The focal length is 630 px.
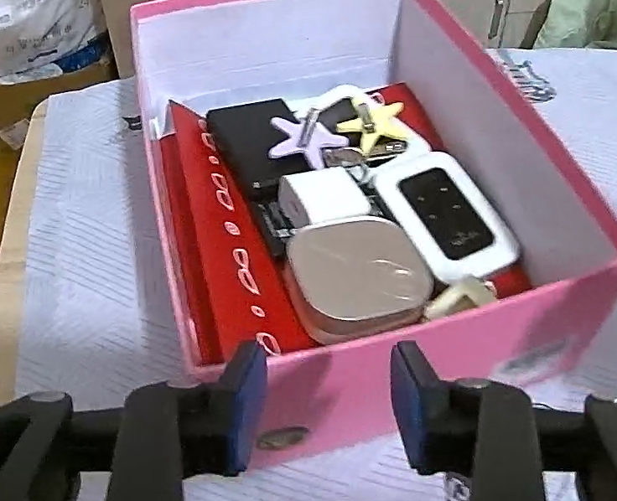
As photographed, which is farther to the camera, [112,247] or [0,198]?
[0,198]

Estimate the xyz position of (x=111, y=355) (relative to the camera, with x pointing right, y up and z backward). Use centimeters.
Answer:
(-11.3, -6.2, -34.7)

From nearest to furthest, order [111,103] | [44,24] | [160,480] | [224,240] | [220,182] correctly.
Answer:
[160,480] < [224,240] < [220,182] < [111,103] < [44,24]

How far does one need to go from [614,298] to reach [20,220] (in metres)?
0.38

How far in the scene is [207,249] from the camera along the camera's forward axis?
1.157ft

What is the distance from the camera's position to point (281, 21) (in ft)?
1.41

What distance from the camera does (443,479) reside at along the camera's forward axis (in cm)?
30.3

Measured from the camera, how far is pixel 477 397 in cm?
9.8

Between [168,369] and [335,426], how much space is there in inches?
4.27

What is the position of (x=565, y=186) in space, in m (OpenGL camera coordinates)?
(0.134, 0.032, -0.306)

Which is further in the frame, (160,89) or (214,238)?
(160,89)

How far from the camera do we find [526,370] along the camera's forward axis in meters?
0.30

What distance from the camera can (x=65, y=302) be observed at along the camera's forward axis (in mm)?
369

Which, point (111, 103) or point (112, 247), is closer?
point (112, 247)

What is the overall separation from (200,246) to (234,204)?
0.06 meters

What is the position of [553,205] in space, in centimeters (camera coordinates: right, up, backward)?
(13.2, 2.3, -32.1)

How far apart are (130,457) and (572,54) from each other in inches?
23.31

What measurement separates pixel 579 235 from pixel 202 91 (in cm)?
29.0

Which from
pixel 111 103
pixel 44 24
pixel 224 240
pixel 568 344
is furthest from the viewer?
pixel 44 24

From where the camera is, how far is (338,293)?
32.8 cm

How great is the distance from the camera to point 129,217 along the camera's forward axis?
0.41 metres

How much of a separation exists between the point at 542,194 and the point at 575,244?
0.04 meters

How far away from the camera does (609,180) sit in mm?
443
